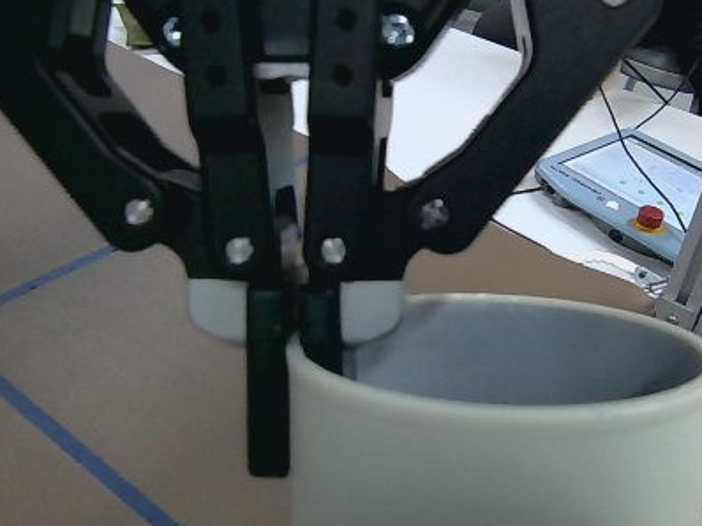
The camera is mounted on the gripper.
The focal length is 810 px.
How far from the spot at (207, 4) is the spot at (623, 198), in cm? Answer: 88
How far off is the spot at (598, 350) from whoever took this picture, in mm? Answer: 178
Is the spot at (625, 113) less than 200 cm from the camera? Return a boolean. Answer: True
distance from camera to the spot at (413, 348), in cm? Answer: 18
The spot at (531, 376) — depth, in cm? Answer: 18
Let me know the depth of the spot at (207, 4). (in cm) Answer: 14
